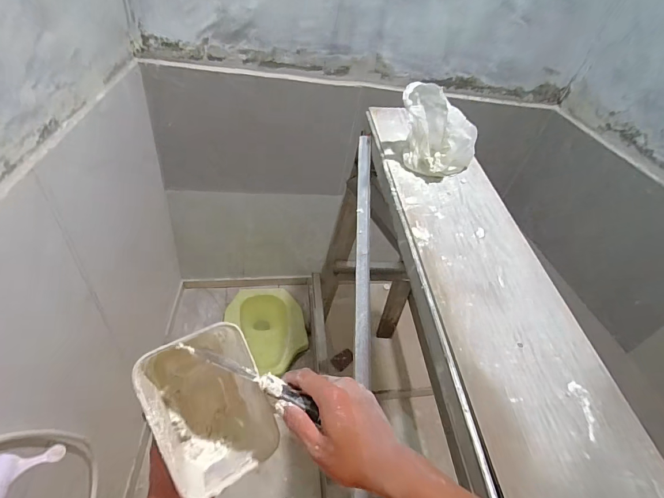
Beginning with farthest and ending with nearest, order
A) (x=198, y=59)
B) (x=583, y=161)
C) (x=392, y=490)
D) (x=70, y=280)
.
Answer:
(x=583, y=161) → (x=198, y=59) → (x=70, y=280) → (x=392, y=490)

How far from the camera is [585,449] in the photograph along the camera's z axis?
15.94 inches

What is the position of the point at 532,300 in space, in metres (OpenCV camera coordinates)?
(0.300, 0.076, 0.538)

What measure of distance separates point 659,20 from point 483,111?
22.95 inches

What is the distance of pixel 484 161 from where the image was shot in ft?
5.610

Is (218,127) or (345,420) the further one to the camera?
(218,127)

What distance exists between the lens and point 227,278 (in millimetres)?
1771

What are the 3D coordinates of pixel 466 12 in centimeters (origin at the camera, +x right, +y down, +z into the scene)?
(45.0, -79.1, 120.1)

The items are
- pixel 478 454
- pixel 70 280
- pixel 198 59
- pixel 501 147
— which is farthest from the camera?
pixel 501 147

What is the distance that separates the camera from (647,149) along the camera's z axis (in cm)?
116.3

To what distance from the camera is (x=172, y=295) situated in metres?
1.624

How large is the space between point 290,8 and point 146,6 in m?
0.408

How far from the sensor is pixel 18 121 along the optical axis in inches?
24.26

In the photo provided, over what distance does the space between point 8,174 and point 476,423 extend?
2.629 feet

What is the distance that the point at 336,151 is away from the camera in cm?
142.9

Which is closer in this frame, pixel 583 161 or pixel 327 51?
pixel 327 51

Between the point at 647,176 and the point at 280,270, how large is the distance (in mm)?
1459

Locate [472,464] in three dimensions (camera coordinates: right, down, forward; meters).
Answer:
(0.158, 0.241, 0.402)

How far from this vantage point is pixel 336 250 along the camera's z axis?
1199 millimetres

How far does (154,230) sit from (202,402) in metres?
1.114

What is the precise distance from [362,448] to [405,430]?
52.11 inches

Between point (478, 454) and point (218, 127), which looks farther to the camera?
point (218, 127)

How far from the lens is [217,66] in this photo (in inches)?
45.49
